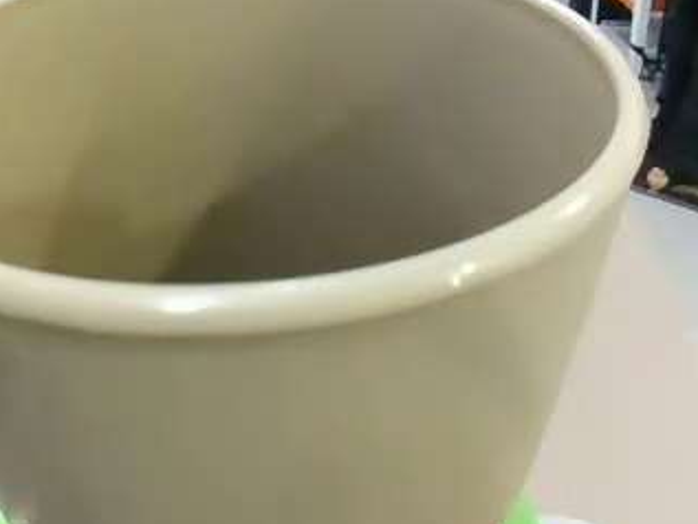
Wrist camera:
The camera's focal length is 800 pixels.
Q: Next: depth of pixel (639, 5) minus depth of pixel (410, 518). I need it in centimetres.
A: 244.4 centimetres
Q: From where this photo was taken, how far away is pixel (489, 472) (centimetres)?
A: 8.1 centimetres
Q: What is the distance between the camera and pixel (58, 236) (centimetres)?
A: 11.6 centimetres
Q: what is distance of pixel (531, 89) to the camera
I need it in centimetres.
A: 9.6 centimetres
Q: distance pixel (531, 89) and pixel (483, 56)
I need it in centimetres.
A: 0.9 centimetres
